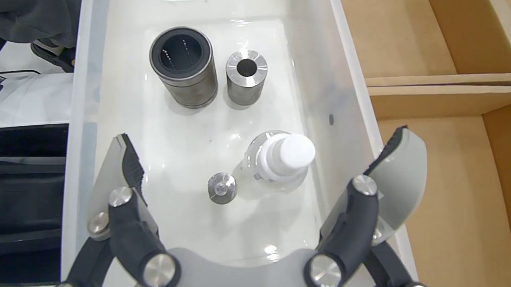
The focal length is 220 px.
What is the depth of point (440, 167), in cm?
23.9
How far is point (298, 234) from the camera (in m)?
0.22
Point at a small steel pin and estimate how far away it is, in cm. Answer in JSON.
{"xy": [221, 188], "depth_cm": 17.6}
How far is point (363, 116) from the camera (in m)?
0.15
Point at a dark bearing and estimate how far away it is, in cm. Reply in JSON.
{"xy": [185, 71], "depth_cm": 17.8}
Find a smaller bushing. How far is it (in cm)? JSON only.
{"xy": [245, 77], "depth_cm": 20.1}
